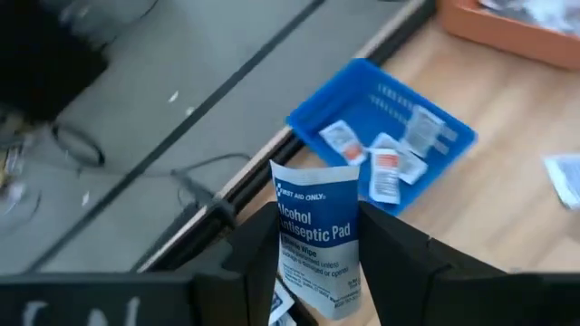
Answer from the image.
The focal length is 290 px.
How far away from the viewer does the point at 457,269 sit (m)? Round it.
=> 0.06 m
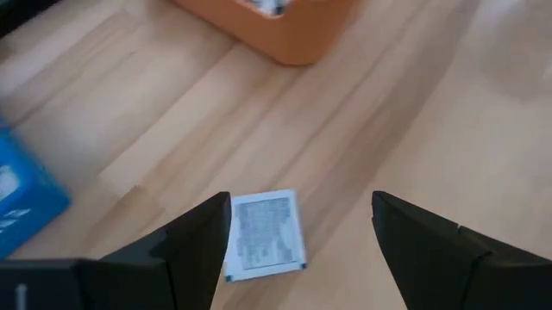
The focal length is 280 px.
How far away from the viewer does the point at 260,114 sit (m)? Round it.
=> 0.20 m
